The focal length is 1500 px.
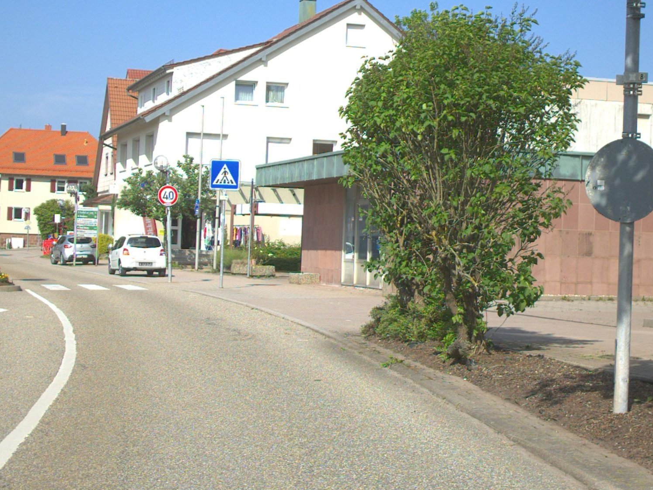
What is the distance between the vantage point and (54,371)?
15421 mm

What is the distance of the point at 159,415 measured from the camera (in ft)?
38.9

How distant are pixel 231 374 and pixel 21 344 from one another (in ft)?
14.6

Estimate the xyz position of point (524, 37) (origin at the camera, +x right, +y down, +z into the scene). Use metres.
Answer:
(2.05, -2.13, 15.49)

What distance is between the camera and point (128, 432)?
428 inches

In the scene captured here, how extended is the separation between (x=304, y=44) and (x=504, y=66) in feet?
180

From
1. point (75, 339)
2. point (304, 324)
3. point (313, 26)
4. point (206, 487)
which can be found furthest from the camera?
point (313, 26)

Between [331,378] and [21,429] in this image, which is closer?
[21,429]

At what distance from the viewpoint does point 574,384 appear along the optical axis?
12.8 metres

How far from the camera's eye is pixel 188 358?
16989 mm

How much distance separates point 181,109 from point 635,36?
57.6m

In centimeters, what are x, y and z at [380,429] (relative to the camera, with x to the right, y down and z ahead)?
(41, 138, 1125)

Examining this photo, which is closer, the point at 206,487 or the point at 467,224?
the point at 206,487

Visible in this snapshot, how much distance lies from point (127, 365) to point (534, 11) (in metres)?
5.70

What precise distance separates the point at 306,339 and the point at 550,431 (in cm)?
987

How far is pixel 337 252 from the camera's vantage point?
43.4 meters

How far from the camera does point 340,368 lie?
16.3m

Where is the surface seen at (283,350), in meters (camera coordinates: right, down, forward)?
(-0.54, 1.29, 18.56)

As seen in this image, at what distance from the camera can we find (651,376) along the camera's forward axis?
12938 mm

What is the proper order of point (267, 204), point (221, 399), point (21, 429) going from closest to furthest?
point (21, 429) → point (221, 399) → point (267, 204)

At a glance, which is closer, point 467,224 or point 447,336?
point 467,224

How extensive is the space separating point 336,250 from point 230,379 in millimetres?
28842

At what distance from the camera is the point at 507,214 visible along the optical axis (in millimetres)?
15487
